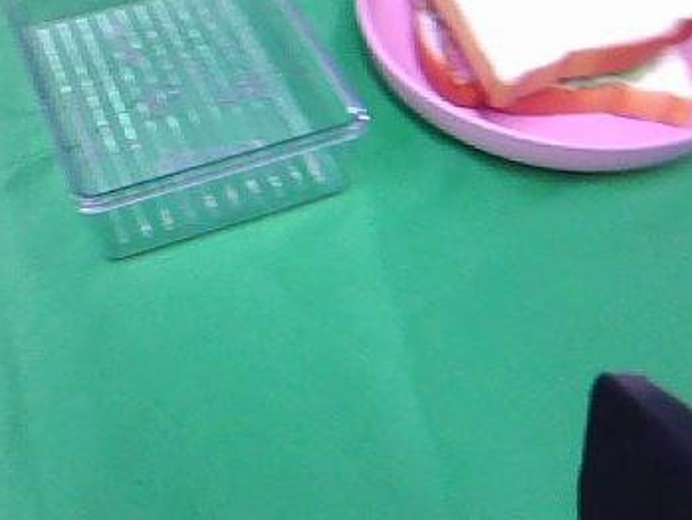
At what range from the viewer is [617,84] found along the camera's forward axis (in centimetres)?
48.2

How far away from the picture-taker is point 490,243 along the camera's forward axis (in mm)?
451

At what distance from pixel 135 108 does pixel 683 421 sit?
420 mm

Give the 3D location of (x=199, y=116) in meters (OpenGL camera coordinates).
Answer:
(-0.074, 0.073, -0.489)

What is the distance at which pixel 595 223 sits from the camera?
461 mm

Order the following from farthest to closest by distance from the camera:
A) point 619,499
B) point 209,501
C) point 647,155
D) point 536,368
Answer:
point 647,155
point 536,368
point 209,501
point 619,499

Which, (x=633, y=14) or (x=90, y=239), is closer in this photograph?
(x=90, y=239)

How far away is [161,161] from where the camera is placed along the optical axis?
0.469 m

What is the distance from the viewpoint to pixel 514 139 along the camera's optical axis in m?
0.457

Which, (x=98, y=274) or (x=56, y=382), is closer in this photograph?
(x=56, y=382)

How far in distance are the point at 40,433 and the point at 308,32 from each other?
0.714 feet

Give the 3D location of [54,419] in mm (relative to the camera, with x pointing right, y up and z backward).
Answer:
(-116, -63, -389)

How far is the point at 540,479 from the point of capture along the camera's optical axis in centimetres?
38.6

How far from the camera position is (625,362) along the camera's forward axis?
0.419m

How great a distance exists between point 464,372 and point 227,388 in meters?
0.098

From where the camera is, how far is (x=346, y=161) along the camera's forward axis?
45.0 centimetres

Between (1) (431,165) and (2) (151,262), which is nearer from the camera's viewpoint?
(2) (151,262)

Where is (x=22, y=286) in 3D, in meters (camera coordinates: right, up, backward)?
(-0.142, -0.012, -0.425)

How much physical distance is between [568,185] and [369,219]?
0.097 metres

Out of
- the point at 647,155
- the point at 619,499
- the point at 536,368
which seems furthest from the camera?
the point at 647,155

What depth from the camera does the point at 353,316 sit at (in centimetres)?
42.5

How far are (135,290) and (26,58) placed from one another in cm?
12.8

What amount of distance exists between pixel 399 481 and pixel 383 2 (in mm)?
264
